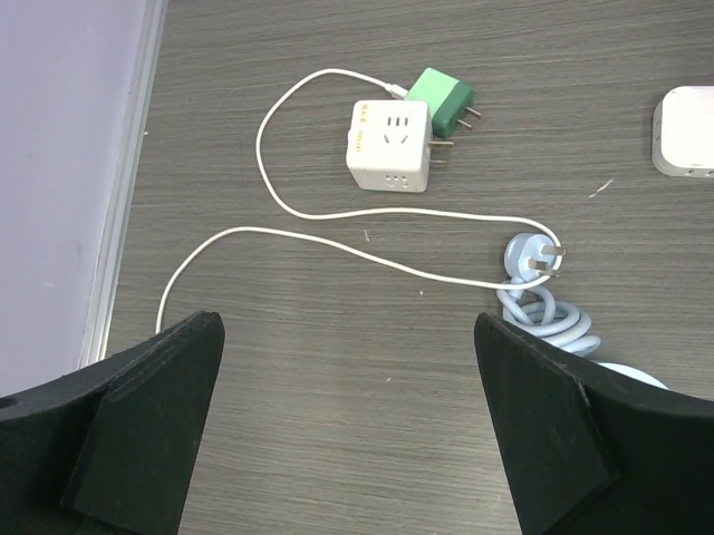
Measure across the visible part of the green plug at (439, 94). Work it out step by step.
Actual size ≈ 5.9 cm
Edges: (422, 73), (466, 127)
Size in pixels = √((466 - 422)² + (127 - 73)²) = 70 px
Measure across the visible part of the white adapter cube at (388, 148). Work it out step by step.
Actual size ≈ 6.9 cm
Edges: (386, 191), (391, 101)
Size in pixels = √((391 - 386)² + (191 - 101)²) = 90 px
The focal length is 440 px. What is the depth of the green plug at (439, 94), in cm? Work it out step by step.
Depth = focal length × actual size / size in pixels = 440 × 5.9 / 70 = 37.1 cm
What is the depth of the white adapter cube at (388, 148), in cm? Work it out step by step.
Depth = focal length × actual size / size in pixels = 440 × 6.9 / 90 = 33.7 cm
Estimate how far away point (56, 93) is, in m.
0.42
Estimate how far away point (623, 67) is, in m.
0.35
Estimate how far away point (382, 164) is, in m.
0.32
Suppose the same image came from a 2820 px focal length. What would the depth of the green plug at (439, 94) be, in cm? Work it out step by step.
Depth = focal length × actual size / size in pixels = 2820 × 5.9 / 70 = 237.7 cm
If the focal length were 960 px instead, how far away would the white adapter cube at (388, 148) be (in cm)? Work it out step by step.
Depth = focal length × actual size / size in pixels = 960 × 6.9 / 90 = 73.6 cm
